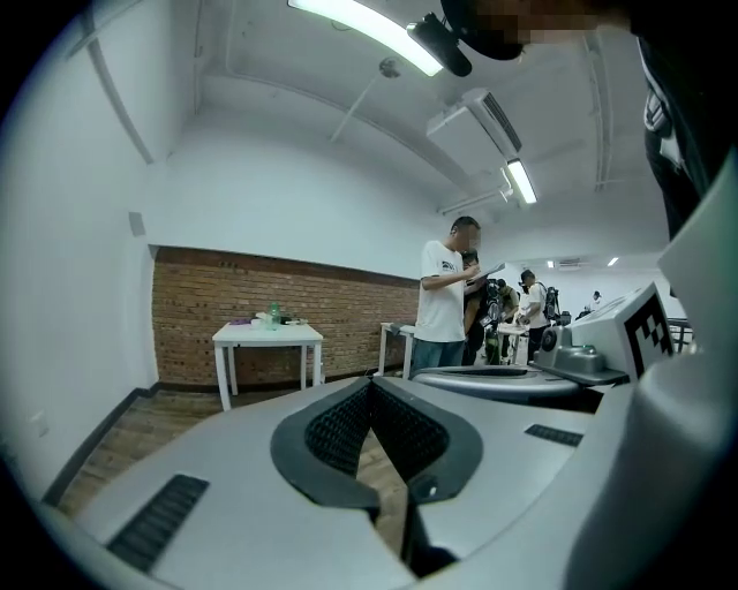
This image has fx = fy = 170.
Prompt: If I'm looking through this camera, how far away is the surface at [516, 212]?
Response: 2.88 m.

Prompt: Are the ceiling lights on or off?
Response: On

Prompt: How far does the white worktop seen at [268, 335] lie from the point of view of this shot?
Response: 1.17 m.

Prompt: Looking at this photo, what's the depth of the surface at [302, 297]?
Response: 1.79 m.

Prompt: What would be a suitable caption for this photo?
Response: A fisheye view past a gripper's jaws into a white room with a low brick wall panel, tables and several people.

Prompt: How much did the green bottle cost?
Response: The photo doesn't show what the green bottle cost, so I can't tell.

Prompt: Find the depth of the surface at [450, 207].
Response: 2.69 m.

